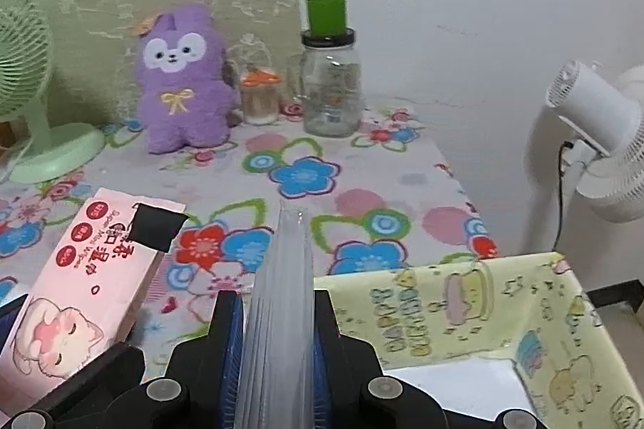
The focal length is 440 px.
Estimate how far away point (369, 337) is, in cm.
25.0
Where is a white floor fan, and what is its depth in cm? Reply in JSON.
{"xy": [636, 147], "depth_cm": 50.0}
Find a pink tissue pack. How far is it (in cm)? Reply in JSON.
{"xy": [81, 305], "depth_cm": 13.1}
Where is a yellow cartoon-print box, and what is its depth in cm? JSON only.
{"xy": [521, 308], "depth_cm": 24.3}
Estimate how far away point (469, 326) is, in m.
0.25
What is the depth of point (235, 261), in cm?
40.4
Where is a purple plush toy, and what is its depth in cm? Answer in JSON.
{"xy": [185, 96], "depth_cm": 57.8}
